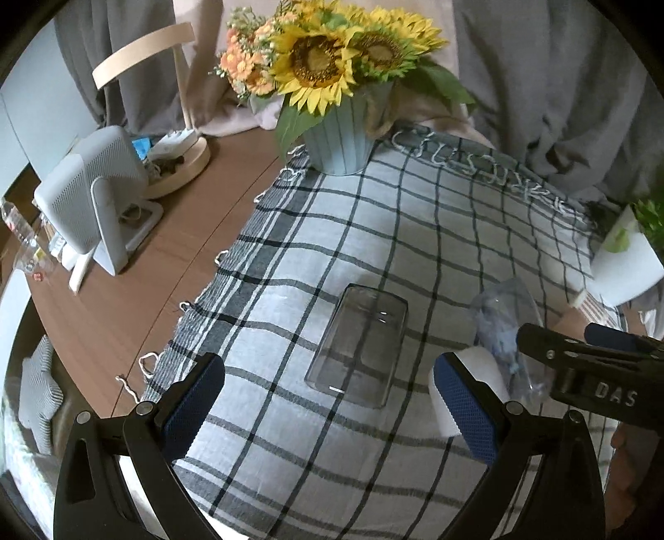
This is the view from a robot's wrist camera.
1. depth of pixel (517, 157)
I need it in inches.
13.3
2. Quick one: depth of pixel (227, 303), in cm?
26.6
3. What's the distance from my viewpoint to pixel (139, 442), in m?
0.046
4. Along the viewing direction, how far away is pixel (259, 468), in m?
0.182
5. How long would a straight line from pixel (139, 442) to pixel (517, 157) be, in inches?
22.5
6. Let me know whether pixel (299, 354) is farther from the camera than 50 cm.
nope
